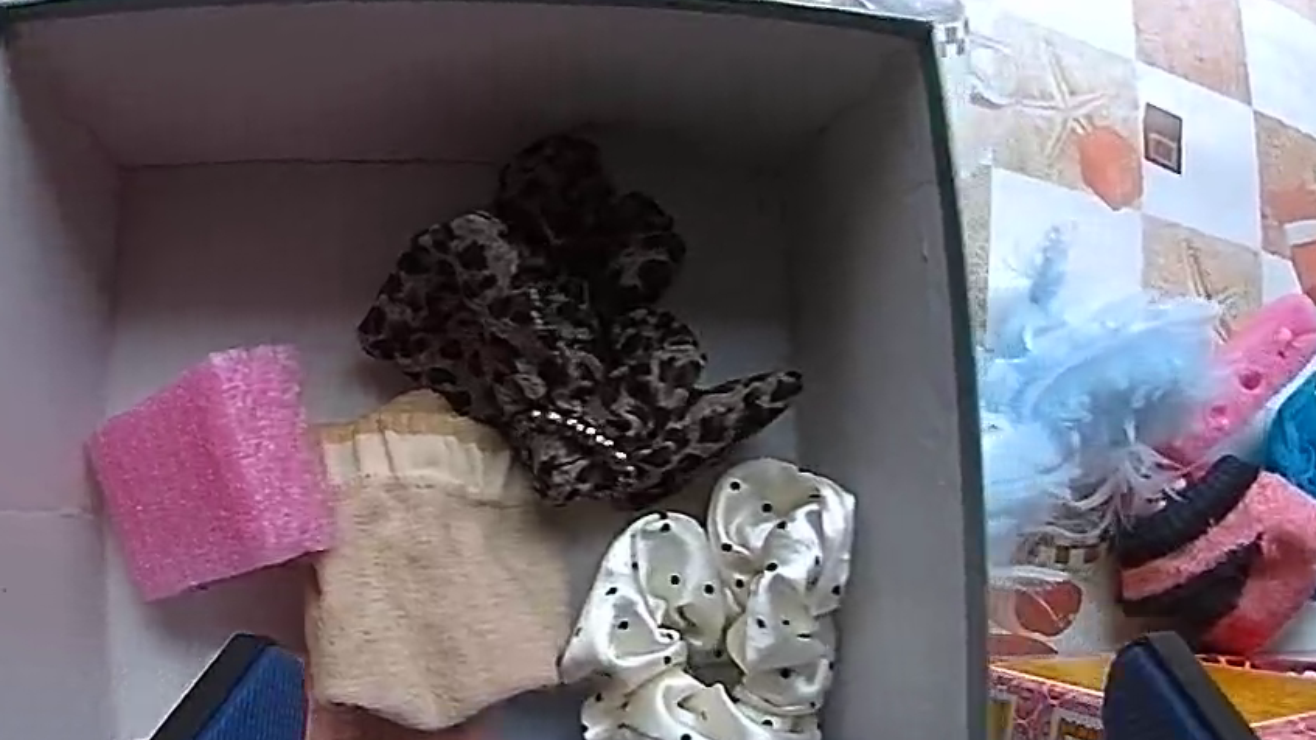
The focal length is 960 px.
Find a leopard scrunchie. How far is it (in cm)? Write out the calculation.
Location: (557, 322)
Edge pixels: (480, 422), (686, 252)
Apparent size = √((686 - 480)² + (422 - 252)²) = 267 px
Physical size ≈ 6.7 cm
Depth = focal length × physical size / apparent size = 960 × 6.7 / 267 = 24.1 cm
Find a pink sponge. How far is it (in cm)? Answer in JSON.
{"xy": [207, 470], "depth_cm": 18.4}
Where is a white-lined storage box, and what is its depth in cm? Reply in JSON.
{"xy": [479, 42], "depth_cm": 19.0}
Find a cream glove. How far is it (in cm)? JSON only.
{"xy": [432, 571], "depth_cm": 20.7}
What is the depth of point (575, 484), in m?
0.221
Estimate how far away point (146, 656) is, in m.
0.220
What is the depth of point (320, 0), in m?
0.166
